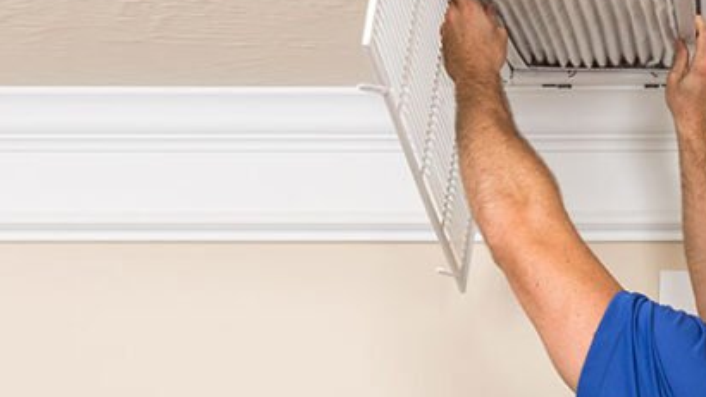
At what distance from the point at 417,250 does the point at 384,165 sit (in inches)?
5.4

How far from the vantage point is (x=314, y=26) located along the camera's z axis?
7.15 ft

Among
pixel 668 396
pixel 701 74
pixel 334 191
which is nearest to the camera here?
pixel 668 396

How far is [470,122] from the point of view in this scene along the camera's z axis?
190 cm

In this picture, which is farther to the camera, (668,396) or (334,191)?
(334,191)

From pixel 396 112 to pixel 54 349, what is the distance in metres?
0.87

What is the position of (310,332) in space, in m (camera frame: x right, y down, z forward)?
(-0.06, 0.20, 2.39)

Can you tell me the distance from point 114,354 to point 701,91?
948 millimetres

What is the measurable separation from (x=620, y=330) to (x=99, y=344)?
37.8 inches

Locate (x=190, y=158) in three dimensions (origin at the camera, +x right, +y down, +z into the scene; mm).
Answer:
(-250, -61, 2443)

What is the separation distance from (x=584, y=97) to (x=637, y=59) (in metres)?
0.15

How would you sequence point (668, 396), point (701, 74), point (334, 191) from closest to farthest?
point (668, 396) < point (701, 74) < point (334, 191)

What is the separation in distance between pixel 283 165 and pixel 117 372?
0.40 meters

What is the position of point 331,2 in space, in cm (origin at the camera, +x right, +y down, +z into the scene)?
(-3, -26, 211)

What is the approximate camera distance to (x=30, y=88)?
2.41 metres

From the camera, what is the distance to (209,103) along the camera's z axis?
242cm

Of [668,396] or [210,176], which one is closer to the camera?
[668,396]

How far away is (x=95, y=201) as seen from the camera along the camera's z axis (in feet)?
8.01

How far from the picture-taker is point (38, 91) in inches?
95.1

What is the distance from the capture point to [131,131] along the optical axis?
244cm

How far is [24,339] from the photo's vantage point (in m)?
2.41

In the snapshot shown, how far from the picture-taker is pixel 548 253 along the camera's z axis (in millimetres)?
1782
